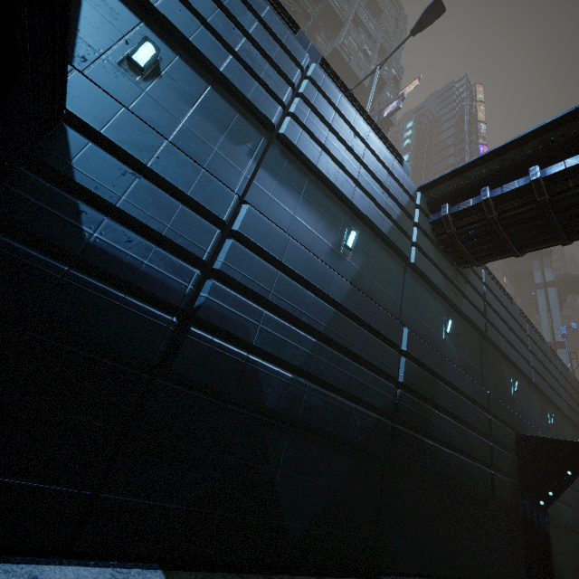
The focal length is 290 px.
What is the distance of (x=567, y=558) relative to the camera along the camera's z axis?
44.5 ft

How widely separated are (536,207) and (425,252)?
11.1ft

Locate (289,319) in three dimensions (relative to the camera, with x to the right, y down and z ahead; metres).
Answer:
(0.01, 0.65, 6.17)

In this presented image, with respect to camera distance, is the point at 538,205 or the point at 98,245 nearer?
the point at 98,245

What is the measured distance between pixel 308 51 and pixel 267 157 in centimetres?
521

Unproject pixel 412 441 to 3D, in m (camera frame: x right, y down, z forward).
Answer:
(3.27, 4.04, 7.73)

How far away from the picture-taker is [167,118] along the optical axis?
5.50 meters

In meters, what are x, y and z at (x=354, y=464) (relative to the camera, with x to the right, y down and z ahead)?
(1.46, 3.96, 6.55)

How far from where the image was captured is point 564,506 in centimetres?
1428

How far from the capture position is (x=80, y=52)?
476cm

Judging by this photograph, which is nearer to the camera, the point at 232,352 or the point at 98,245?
the point at 98,245

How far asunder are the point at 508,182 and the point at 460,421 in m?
8.15

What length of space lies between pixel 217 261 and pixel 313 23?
4267 cm

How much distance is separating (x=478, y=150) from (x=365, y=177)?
5889 cm

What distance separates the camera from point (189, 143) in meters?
5.68

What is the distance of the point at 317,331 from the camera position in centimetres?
647

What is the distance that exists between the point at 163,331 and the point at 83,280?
4.15 ft

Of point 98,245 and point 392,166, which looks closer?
point 98,245

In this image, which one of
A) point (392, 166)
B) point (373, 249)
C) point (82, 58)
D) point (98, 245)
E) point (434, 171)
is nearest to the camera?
point (98, 245)

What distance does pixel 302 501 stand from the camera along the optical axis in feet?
18.2

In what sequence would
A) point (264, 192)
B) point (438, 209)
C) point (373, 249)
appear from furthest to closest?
point (438, 209), point (373, 249), point (264, 192)

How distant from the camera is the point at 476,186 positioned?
10.2 meters

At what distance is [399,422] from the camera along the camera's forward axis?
768 cm
